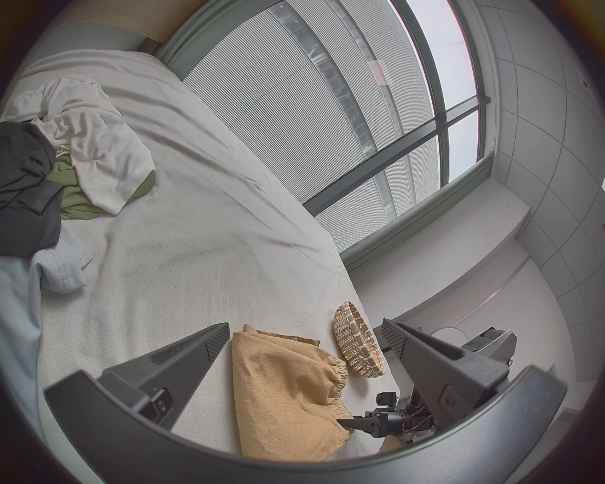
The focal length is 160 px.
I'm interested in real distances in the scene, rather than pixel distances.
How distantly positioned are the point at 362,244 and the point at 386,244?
33.0 cm

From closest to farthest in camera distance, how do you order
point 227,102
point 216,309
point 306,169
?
point 216,309 < point 227,102 < point 306,169

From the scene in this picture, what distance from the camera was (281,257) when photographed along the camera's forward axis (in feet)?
1.574

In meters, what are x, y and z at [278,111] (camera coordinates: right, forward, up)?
(-0.153, 0.873, 0.840)

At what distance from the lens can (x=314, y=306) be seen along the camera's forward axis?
47.8cm

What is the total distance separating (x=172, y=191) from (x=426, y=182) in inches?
85.00

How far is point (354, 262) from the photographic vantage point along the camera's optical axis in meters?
1.889

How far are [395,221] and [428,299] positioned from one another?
3.146 feet

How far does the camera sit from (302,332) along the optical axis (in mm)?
351

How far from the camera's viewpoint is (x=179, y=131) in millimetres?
332

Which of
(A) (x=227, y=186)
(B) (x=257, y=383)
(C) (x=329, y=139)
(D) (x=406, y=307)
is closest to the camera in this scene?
(B) (x=257, y=383)

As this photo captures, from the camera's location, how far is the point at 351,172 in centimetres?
132.9

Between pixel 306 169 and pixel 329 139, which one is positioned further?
pixel 306 169

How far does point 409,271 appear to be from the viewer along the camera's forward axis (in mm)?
1682

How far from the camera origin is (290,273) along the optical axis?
47.4cm

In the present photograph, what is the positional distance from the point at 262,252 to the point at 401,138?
1.584 m

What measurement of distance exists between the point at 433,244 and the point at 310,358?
2.088 meters

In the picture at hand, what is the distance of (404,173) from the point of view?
4.467 feet

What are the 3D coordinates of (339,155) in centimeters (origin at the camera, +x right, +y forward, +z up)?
(30.6, 121.3, 69.8)

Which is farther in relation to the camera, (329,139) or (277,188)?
(329,139)

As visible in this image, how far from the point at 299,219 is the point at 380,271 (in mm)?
1446

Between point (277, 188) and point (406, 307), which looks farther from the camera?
point (406, 307)

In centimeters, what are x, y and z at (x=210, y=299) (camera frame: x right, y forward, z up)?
(-13.7, 21.8, -8.7)
